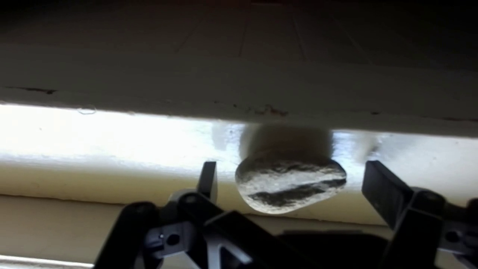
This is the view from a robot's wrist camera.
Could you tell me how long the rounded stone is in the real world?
5.6 cm
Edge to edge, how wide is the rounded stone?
3.3 cm
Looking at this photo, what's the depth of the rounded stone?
14.3 cm
